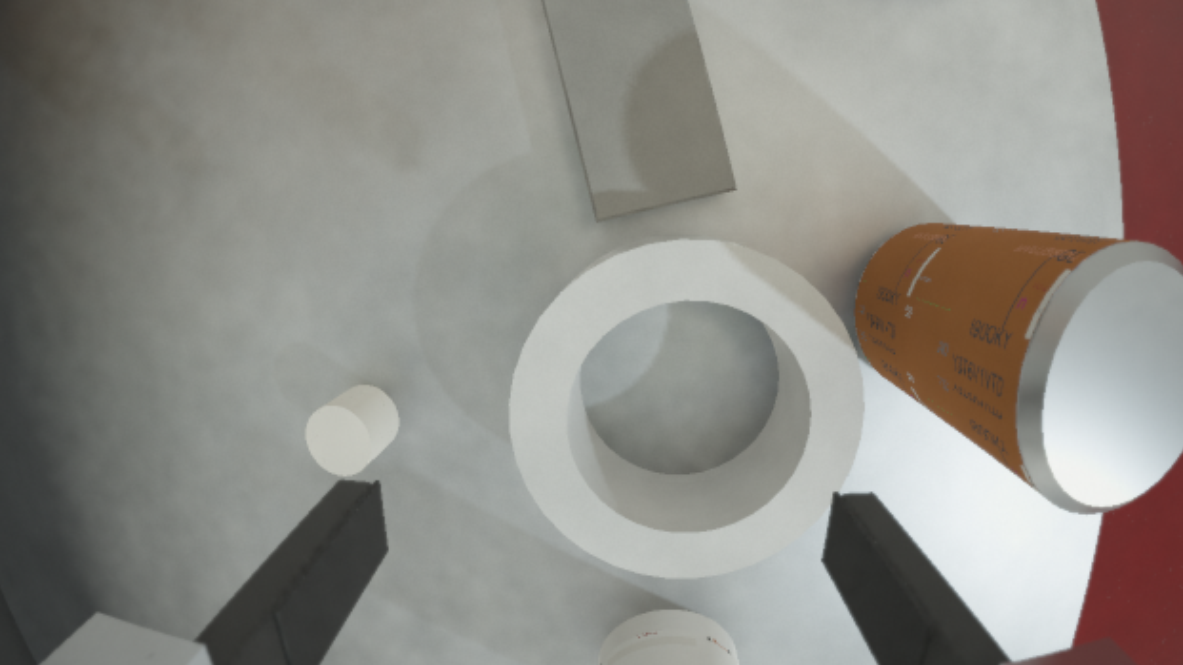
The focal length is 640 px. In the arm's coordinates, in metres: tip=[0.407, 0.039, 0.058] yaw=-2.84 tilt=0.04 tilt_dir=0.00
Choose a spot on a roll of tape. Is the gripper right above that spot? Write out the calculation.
Roll of tape: pixel (724, 496)
Where the gripper would land: (622, 362)
Offset right in the image ≈ 0.038 m
Offset up in the image ≈ -0.041 m
Image right, in the arm's axes = (cos(yaw), sin(yaw)) = (cos(-2.84), sin(-2.84)) = (-0.955, -0.297)
Image up, in the arm's axes = (-sin(yaw), cos(yaw)) = (0.297, -0.955)
Move = offset right * image right + offset up * image up = 0.038 * (-0.955, -0.297) + (-0.041) * (0.297, -0.955) = (-0.048, 0.028) m
Goal = tip + move = (0.407, 0.039) + (-0.048, 0.028) = (0.359, 0.067) m
Length of the move = sqrt((-0.048)^2 + 0.028^2) = 0.056 m
Lined up (within 0.02 m)? 0.056 >= 0.02, so no
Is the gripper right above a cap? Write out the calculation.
Cap: pixel (351, 429)
Where the gripper would land: (622, 362)
Offset right in the image ≈ -0.097 m
Offset up in the image ≈ -0.022 m
Image right, in the arm's axes = (cos(yaw), sin(yaw)) = (cos(-2.84), sin(-2.84)) = (-0.955, -0.297)
Image up, in the arm's axes = (-sin(yaw), cos(yaw)) = (0.297, -0.955)
Move = offset right * image right + offset up * image up = -0.097 * (-0.955, -0.297) + (-0.022) * (0.297, -0.955) = (0.086, 0.050) m
Goal = tip + move = (0.407, 0.039) + (0.086, 0.050) = (0.493, 0.089) m
Length of the move = sqrt(0.086^2 + 0.050^2) = 0.099 m
Lined up (within 0.02 m)? 0.099 >= 0.02, so no
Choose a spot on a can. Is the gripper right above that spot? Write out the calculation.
Can: pixel (1042, 351)
Where the gripper would land: (622, 362)
Offset right in the image ≈ 0.089 m
Offset up in the image ≈ 0.034 m
Image right, in the arm's axes = (cos(yaw), sin(yaw)) = (cos(-2.84), sin(-2.84)) = (-0.955, -0.297)
Image up, in the arm's axes = (-sin(yaw), cos(yaw)) = (0.297, -0.955)
Move = offset right * image right + offset up * image up = 0.089 * (-0.955, -0.297) + 0.034 * (0.297, -0.955) = (-0.075, -0.059) m
Goal = tip + move = (0.407, 0.039) + (-0.075, -0.059) = (0.332, -0.020) m
Length of the move = sqrt((-0.075)^2 + (-0.059)^2) = 0.095 m
Lined up (within 0.02 m)? 0.095 >= 0.02, so no
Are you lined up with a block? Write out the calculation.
Block: pixel (625, 46)
Where the gripper would land: (622, 362)
Offset right in the image ≈ -0.002 m
Offset up in the image ≈ 0.112 m
Image right, in the arm's axes = (cos(yaw), sin(yaw)) = (cos(-2.84), sin(-2.84)) = (-0.955, -0.297)
Image up, in the arm's axes = (-sin(yaw), cos(yaw)) = (0.297, -0.955)
Move = offset right * image right + offset up * image up = -0.002 * (-0.955, -0.297) + 0.112 * (0.297, -0.955) = (0.035, -0.106) m
Goal = tip + move = (0.407, 0.039) + (0.035, -0.106) = (0.442, -0.067) m
Length of the move = sqrt(0.035^2 + (-0.106)^2) = 0.112 m
Lined up (within 0.02 m)? 0.112 >= 0.02, so no
